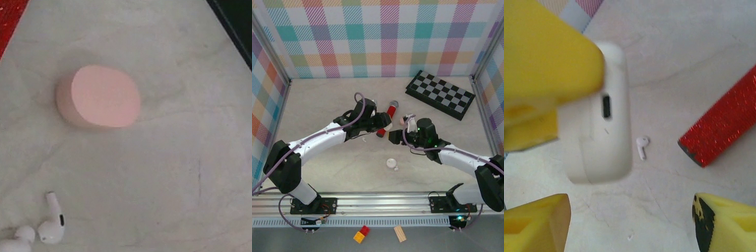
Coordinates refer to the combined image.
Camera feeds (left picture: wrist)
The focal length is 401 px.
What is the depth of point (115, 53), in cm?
30.6
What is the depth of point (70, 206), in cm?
27.4
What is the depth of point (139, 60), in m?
0.32
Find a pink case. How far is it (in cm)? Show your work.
Position in the image: (98, 98)
Endpoints: (55, 97), (140, 97)
Apparent size = 140 - 55 = 85 px
Real size ≈ 6.1 cm
Distance = focal length · real size / apparent size = 401 · 6.1 / 85 = 28.8 cm
